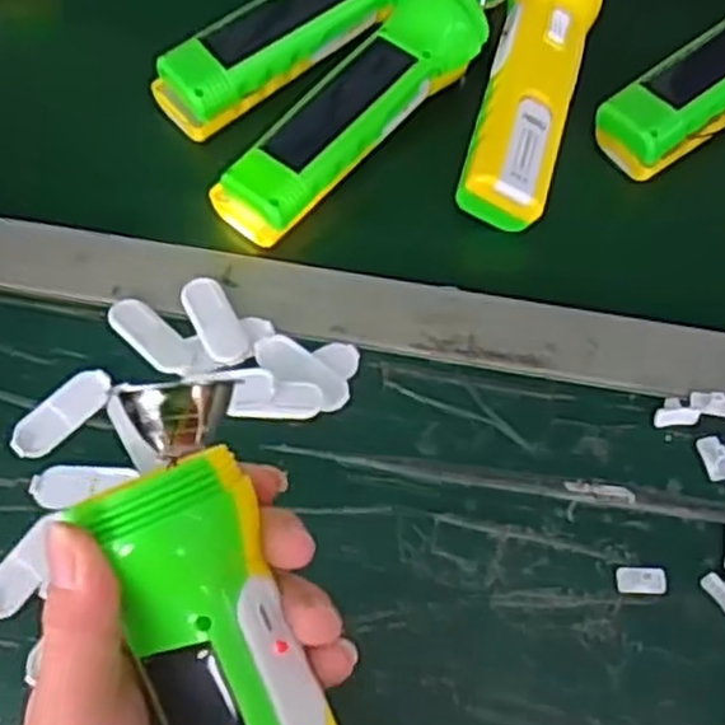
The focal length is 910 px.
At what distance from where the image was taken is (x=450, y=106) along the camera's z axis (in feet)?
1.667

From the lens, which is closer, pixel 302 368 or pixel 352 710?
pixel 352 710

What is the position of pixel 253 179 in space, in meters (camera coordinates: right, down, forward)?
(-0.053, -0.089, 0.454)

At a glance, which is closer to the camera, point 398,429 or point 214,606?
point 214,606

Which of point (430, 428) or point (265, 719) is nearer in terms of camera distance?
point (265, 719)

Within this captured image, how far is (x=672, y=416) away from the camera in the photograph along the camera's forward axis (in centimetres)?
42.1

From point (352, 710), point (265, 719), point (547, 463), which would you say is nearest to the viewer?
point (265, 719)

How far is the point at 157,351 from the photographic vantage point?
431 mm

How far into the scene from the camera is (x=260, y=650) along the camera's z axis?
0.809 feet

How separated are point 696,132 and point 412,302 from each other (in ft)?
0.597

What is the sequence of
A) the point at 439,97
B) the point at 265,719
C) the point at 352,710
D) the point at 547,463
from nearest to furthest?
the point at 265,719 → the point at 352,710 → the point at 547,463 → the point at 439,97

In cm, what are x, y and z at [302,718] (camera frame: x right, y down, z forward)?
(-1.7, 9.8, 25.0)

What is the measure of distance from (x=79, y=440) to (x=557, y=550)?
0.222 m

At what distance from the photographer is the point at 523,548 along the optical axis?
0.398m

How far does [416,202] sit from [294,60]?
9.9 cm

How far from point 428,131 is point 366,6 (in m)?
0.074

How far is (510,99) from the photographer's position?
18.63 inches

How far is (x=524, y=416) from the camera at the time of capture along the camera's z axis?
42.6 cm

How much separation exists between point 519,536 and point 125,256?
23.8 centimetres

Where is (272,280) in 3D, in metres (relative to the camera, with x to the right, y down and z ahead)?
(-0.044, -0.041, 0.457)

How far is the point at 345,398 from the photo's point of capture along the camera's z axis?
16.68 inches

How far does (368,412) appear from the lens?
424 mm
